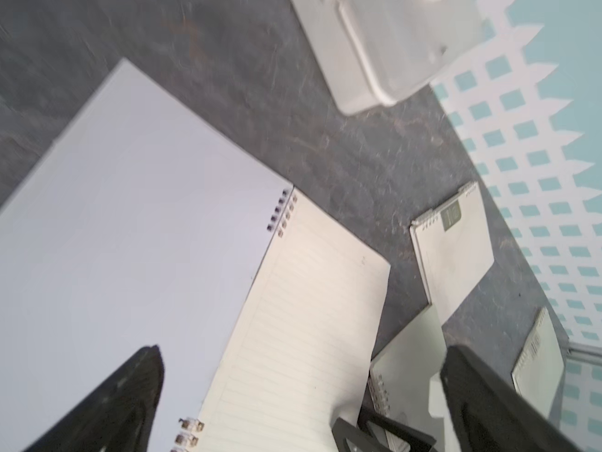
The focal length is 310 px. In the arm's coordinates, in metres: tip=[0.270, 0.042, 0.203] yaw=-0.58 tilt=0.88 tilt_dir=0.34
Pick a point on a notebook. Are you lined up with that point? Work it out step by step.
Notebook: at (116, 256)
Spot straight below the gripper: (156, 299)
Offset right in the image: about -0.032 m
Offset up in the image: about 0.032 m
Image right, in the arm's axes = (cos(yaw), sin(yaw)) = (cos(-0.58), sin(-0.58)) = (0.836, -0.548)
Image up, in the arm's axes = (-sin(yaw), cos(yaw)) = (0.548, 0.836)
Move = offset right * image right + offset up * image up = -0.032 * (0.836, -0.548) + 0.032 * (0.548, 0.836) = (-0.009, 0.044) m
Target = tip + move = (0.270, 0.042) + (-0.009, 0.044) = (0.261, 0.086) m
Length of the move = sqrt((-0.009)^2 + 0.044^2) = 0.045 m
Lined up (within 0.02 m)? 0.045 >= 0.02, so no
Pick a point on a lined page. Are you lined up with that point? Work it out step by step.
Lined page: at (291, 374)
Spot straight below the gripper: (156, 299)
Offset right in the image: about 0.133 m
Offset up in the image: about -0.078 m
Image right, in the arm's axes = (cos(yaw), sin(yaw)) = (cos(-0.58), sin(-0.58)) = (0.836, -0.548)
Image up, in the arm's axes = (-sin(yaw), cos(yaw)) = (0.548, 0.836)
Move = offset right * image right + offset up * image up = 0.133 * (0.836, -0.548) + (-0.078) * (0.548, 0.836) = (0.068, -0.138) m
Target = tip + move = (0.270, 0.042) + (0.068, -0.138) = (0.338, -0.096) m
Length of the move = sqrt(0.068^2 + (-0.138)^2) = 0.154 m
Lined up (within 0.02 m)? 0.154 >= 0.02, so no
